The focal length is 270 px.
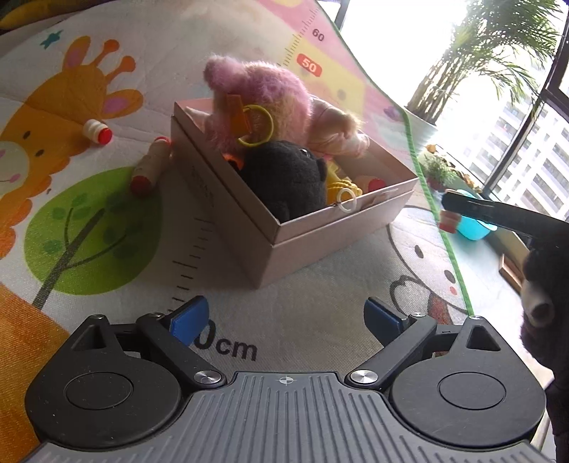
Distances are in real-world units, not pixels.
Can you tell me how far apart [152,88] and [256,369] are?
0.377 meters

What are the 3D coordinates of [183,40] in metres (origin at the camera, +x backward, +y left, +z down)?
(-0.310, 0.158, -0.301)

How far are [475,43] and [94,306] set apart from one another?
2.053m

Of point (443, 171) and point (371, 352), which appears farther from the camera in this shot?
point (443, 171)

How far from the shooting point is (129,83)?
289mm

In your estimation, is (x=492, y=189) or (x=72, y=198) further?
(x=492, y=189)

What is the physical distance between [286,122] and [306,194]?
2.47 inches

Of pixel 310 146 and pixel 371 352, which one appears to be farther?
pixel 310 146

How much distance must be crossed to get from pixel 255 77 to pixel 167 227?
0.144 m

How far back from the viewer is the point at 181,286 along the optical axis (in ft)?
0.600

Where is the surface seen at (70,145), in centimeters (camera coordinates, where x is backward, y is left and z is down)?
(-25.2, 28.4, -11.8)

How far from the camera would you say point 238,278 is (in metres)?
0.201

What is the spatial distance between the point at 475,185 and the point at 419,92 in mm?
788

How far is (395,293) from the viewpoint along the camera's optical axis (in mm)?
229

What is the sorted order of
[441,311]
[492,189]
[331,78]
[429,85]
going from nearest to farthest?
[441,311] → [331,78] → [429,85] → [492,189]

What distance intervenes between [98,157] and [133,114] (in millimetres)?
92

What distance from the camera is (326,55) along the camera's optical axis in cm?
46.2

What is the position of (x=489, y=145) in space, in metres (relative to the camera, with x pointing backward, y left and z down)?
(-1.466, -1.514, -0.657)

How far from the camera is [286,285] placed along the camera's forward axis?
0.209 m

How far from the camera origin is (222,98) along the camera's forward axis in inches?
6.96

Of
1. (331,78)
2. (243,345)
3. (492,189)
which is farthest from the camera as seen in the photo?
(492,189)

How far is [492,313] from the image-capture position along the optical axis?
41.00 inches

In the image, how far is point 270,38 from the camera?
389 mm
